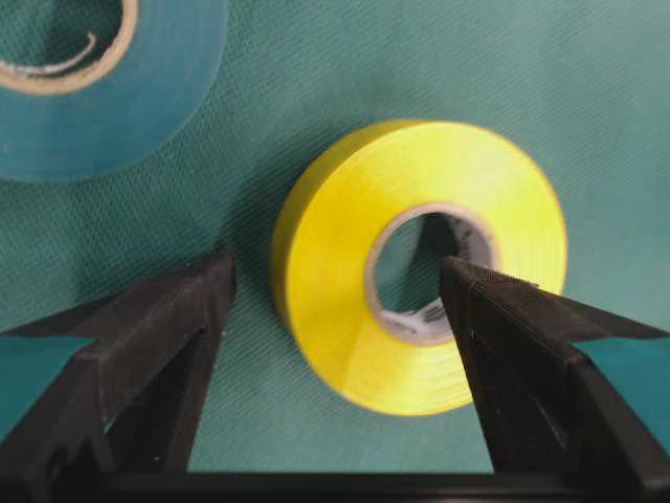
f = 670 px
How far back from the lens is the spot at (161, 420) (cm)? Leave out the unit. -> 13
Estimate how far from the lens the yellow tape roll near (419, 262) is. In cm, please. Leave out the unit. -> 18
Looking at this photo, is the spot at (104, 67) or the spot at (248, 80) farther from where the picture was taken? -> spot at (248, 80)
